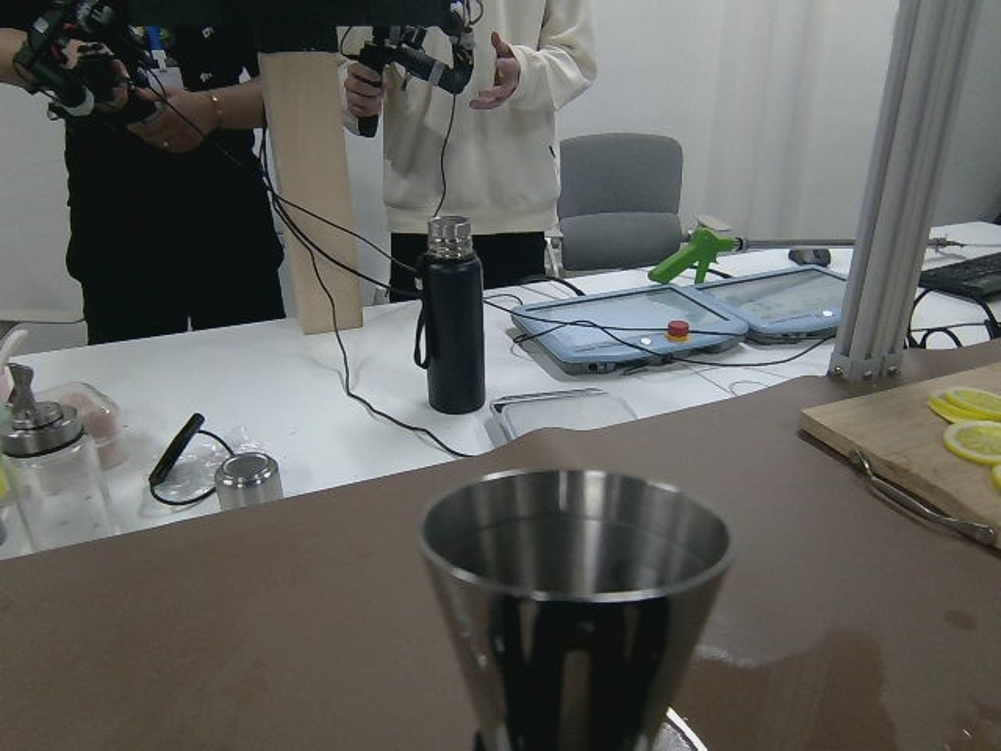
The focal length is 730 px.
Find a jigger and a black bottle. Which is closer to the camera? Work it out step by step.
Jigger: pixel (568, 657), depth ~ 17.6 cm
Black bottle: pixel (449, 269), depth ~ 80.1 cm
Depths: 17.6 < 80.1
Answer: jigger
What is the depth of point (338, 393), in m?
0.925
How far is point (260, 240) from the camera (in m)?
1.425
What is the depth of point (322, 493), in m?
0.537
